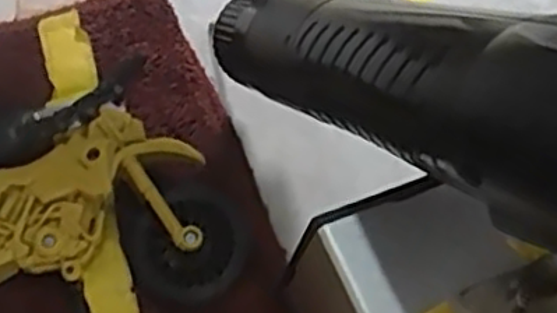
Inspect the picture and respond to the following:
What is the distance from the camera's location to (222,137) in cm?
29.5

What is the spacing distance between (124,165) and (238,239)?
4.4 cm

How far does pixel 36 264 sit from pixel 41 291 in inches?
0.48

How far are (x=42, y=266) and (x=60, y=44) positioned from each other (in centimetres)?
8.6

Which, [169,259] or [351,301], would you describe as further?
[169,259]

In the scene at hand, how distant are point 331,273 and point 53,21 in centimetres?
15.3

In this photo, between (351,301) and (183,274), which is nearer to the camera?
(351,301)

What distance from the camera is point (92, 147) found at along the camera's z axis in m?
0.264

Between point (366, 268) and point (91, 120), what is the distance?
0.112m

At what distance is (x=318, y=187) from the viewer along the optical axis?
0.302 meters

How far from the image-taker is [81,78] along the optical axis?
0.959ft

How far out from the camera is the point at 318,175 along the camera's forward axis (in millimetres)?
304

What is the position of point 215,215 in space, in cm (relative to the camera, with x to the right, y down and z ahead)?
(-2.1, 1.9, 27.7)

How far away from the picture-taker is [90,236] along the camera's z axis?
26.2cm

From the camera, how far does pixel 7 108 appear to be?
0.934ft

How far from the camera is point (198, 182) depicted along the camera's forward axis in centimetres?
27.7

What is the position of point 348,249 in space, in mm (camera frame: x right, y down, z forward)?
(17, 23, 211)

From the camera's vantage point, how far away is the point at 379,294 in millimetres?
207

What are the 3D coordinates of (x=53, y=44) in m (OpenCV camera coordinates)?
(-0.082, -0.041, 0.298)

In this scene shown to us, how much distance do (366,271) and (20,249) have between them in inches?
4.40
